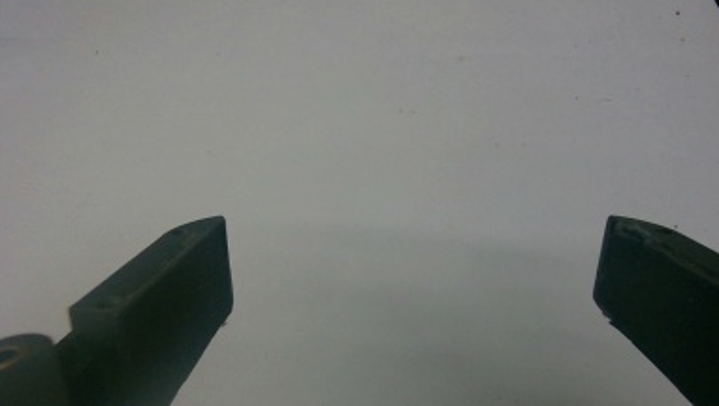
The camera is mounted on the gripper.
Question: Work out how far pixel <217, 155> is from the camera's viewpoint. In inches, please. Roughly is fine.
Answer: 8 in

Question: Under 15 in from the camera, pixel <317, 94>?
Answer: yes

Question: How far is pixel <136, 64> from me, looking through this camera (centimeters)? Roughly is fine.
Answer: 28 cm

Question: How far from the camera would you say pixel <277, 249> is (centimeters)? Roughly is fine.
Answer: 17 cm

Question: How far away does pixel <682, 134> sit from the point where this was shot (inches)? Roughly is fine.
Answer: 7 in

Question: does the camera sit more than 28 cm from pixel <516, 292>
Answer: no

